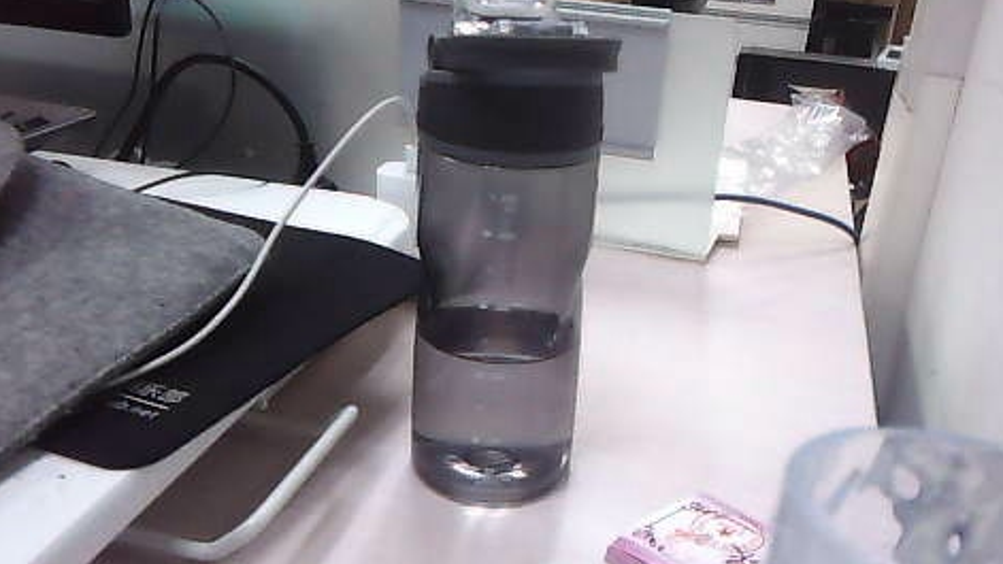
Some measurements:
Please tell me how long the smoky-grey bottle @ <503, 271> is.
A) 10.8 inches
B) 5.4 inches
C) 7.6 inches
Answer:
C)
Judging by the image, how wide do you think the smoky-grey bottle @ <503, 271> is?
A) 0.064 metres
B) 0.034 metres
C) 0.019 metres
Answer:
A)
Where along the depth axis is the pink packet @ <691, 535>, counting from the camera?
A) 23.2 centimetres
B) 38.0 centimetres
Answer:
B)
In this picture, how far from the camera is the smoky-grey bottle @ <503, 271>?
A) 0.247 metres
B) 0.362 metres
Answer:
B)
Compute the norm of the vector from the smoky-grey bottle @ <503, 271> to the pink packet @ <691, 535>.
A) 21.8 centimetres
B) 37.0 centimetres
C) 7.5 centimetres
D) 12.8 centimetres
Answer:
D)
